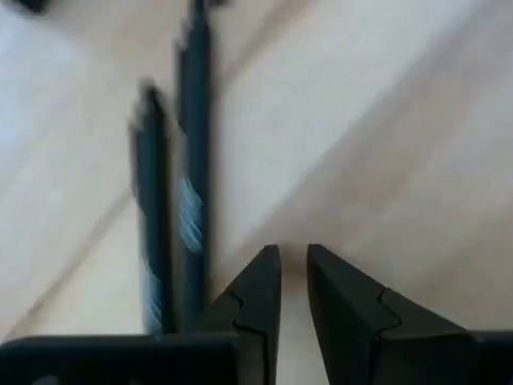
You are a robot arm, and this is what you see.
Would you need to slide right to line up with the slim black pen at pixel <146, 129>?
nope
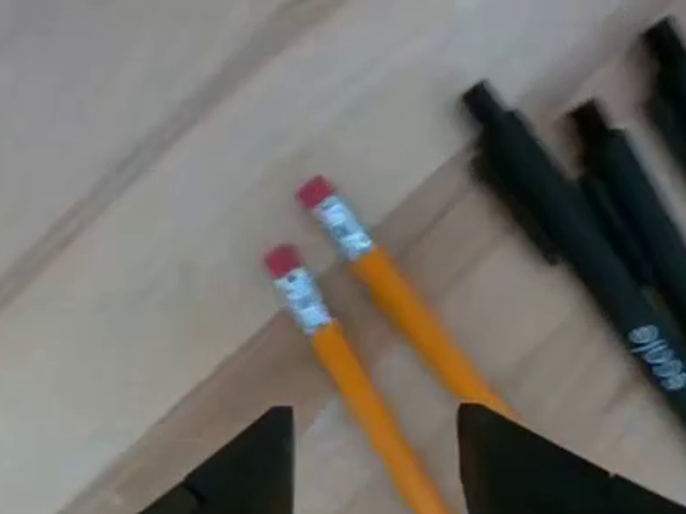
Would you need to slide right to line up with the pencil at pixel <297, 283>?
nope
